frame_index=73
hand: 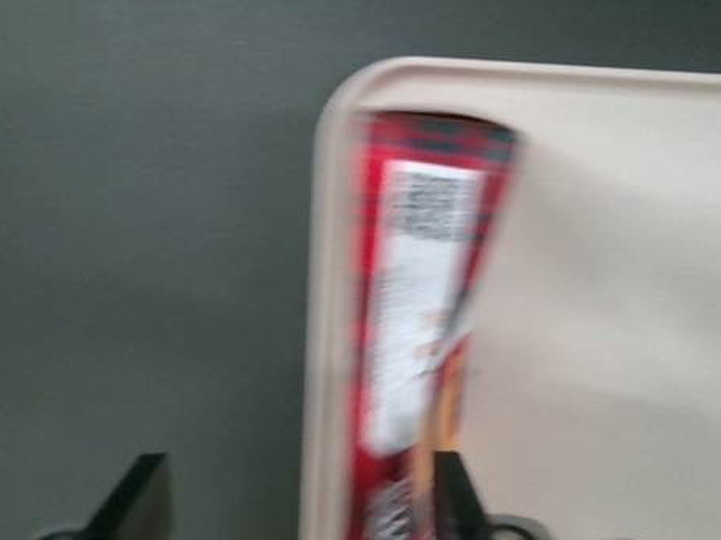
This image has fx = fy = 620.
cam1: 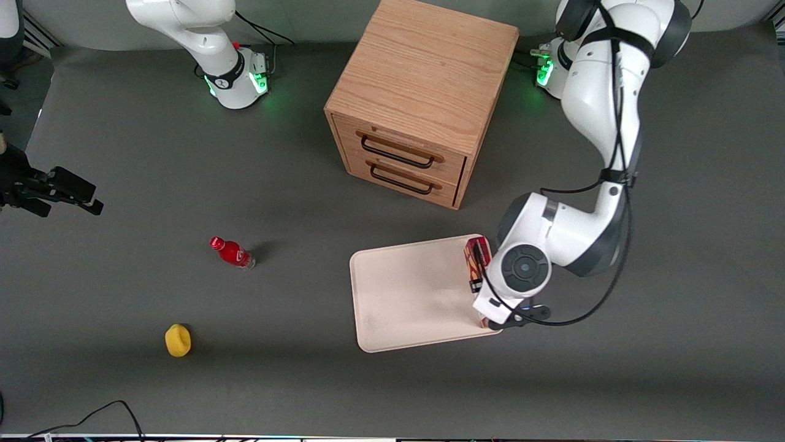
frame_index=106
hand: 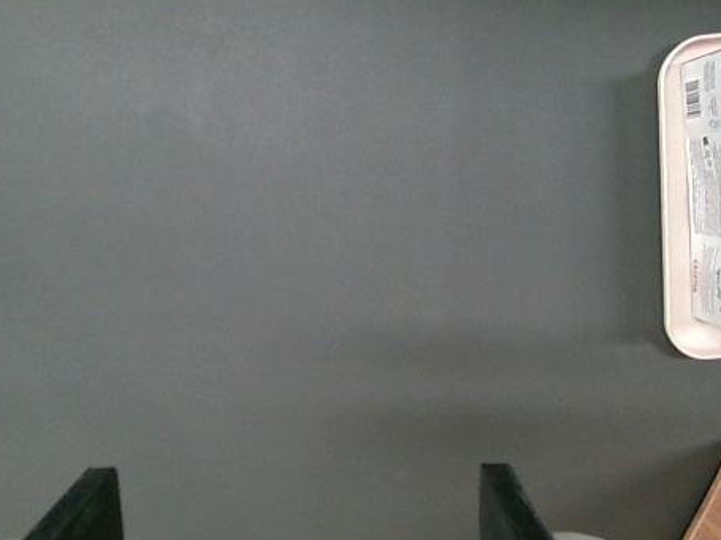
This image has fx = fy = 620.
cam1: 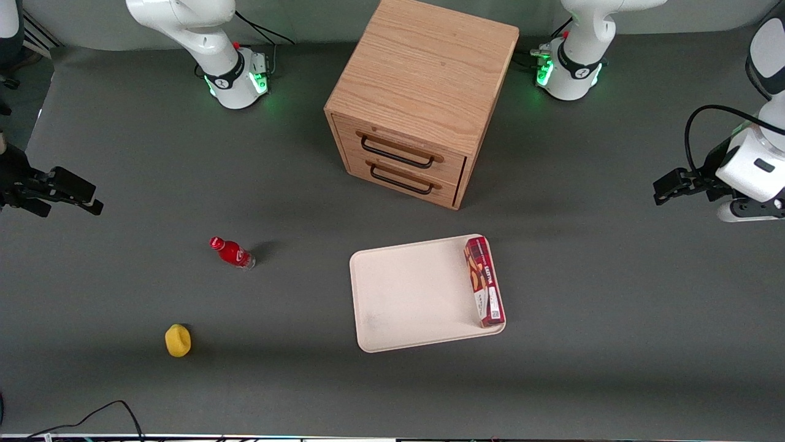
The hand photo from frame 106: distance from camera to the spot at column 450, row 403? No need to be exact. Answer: 54 cm
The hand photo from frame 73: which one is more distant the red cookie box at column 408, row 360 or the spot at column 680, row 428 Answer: the spot at column 680, row 428
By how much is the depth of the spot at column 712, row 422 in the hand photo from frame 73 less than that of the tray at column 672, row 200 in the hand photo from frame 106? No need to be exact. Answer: 25 cm
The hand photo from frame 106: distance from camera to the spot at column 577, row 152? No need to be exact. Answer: 51 cm
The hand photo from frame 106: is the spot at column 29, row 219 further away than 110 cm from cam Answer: no
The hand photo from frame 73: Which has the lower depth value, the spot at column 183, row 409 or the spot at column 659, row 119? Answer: the spot at column 659, row 119
